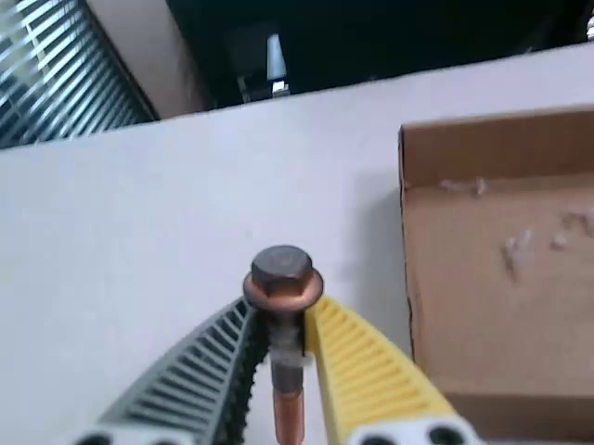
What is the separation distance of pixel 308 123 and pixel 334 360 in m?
0.295

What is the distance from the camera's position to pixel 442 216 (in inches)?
9.59

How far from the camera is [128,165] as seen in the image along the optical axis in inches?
14.69

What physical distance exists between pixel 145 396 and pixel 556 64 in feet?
1.350

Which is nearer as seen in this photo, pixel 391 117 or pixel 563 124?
pixel 563 124

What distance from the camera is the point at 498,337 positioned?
18.6cm

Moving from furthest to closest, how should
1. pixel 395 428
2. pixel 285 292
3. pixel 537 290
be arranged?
1. pixel 537 290
2. pixel 285 292
3. pixel 395 428

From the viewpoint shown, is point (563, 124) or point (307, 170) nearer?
point (563, 124)

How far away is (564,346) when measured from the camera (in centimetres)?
17.8

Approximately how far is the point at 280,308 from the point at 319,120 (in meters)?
0.284

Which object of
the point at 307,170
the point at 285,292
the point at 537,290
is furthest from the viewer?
the point at 307,170

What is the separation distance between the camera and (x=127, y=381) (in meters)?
0.211

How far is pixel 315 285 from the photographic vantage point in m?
0.110

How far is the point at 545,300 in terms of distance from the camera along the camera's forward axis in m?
0.194

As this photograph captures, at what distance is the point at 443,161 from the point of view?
25.6 centimetres

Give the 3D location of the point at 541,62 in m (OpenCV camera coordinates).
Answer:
(0.213, -0.140, 0.367)

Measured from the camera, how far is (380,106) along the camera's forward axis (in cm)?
36.4

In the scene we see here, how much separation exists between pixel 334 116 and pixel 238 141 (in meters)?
0.087

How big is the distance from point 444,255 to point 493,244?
0.026 metres

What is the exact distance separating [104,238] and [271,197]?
0.123m

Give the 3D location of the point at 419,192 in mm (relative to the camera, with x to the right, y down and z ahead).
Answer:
(77, -19, 265)

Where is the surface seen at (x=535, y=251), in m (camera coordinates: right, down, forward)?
(0.121, 0.015, 0.214)

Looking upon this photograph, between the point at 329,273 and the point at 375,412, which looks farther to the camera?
the point at 329,273
